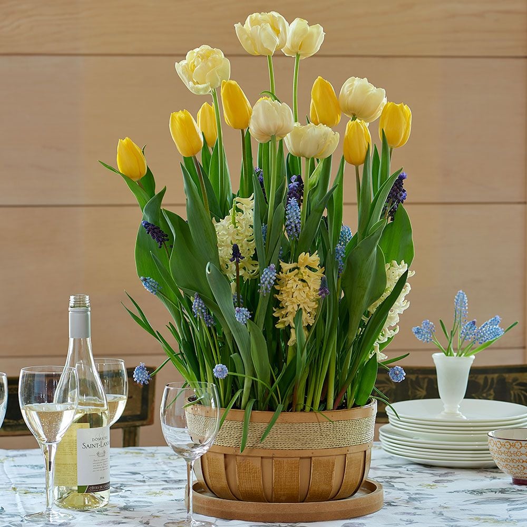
### Can I get the width of the white ceramic vase? Report lengths in metres.
0.05 meters

### The wooden basket at (x=288, y=455), the bulb flower arrangement: bigger?
the bulb flower arrangement

### Tell me if the bulb flower arrangement would slide into a 0.2 meters opening without touching the sides. Reply YES or NO.
NO

### Work out how far the wooden tray under basket at (x=289, y=509) is from the camera's viewpoint. Report lengths in metres.
1.56 meters

### How long is the wooden tray under basket at (x=289, y=509) in actual size? Report lengths in metres.
0.25 meters

### What is the longest measurement of the wine glass at (x=48, y=419)? Report lengths in metres.
0.21 meters

